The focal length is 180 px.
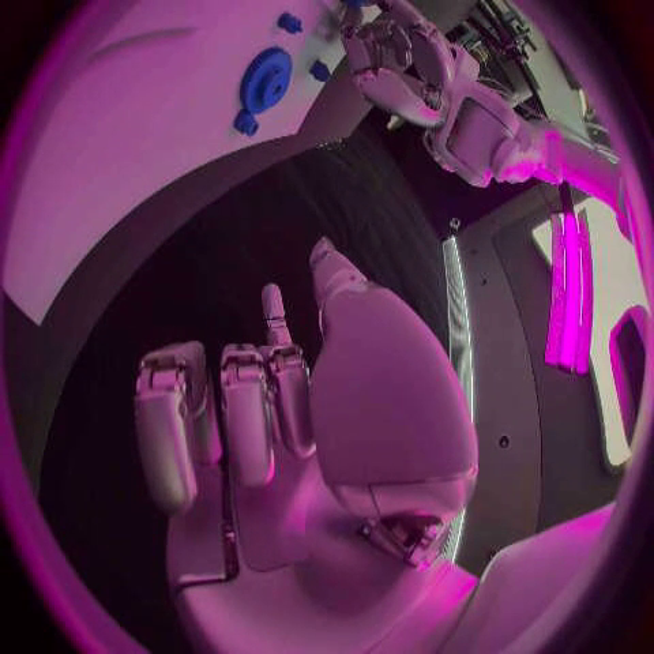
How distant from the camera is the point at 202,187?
16.6 cm

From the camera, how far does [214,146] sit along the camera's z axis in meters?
0.131

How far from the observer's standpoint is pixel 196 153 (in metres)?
0.117

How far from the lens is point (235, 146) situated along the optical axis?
0.157 metres
